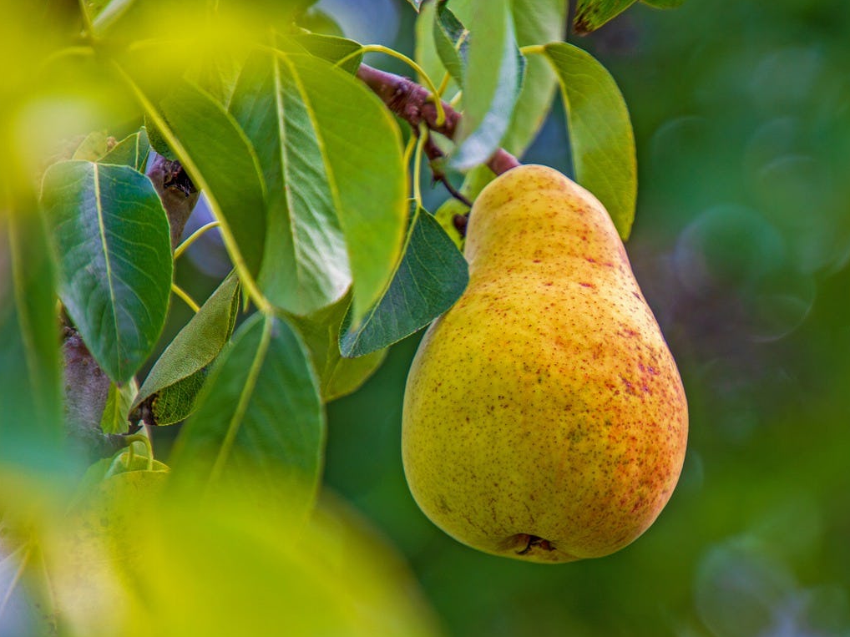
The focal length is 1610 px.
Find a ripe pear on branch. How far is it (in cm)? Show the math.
Location: (543, 383)
Edges: (543, 168), (543, 559)
Span in the image = 559 - 168 = 391 px
True span ≈ 9.4 cm
Depth = focal length × true span / span in the image = 1610 × 9.4 / 391 = 38.7 cm
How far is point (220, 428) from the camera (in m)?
0.289
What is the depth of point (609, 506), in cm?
38.1
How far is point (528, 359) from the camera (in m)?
0.376
